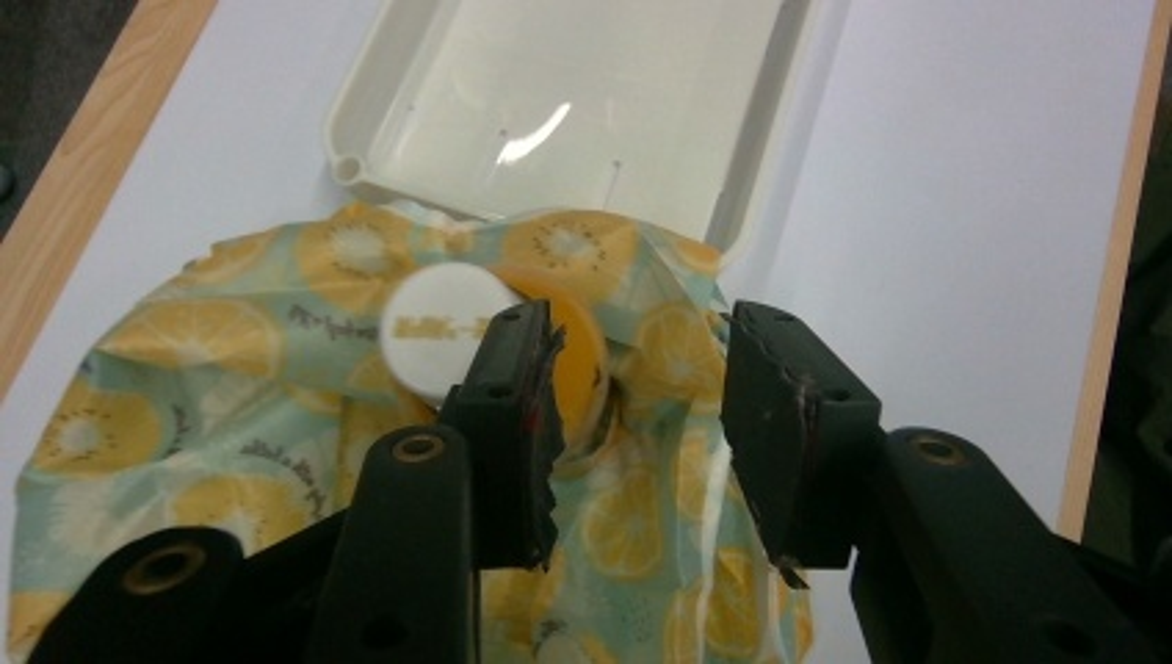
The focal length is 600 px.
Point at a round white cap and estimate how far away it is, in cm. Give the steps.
Pixel: (451, 333)
Endpoints: (395, 378), (480, 265)
Apparent size = √((480 − 395)² + (378 − 265)²) = 141 px
Real size ≈ 4.1 cm
Depth = focal length × real size ÷ apparent size = 600 × 4.1 ÷ 141 = 17.4 cm
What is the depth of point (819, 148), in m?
0.307
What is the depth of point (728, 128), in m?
0.311
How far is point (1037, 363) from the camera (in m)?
0.275
